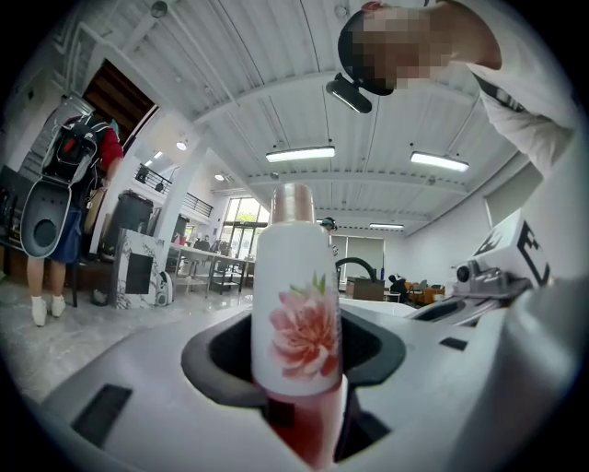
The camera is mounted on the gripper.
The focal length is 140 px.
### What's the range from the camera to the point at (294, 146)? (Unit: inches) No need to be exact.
96

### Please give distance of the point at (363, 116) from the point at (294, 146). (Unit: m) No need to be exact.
1.34

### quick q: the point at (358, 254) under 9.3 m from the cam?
yes

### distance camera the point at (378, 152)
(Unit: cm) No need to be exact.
216

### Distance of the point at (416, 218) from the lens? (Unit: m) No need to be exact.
3.96

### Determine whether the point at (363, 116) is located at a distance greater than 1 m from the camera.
yes

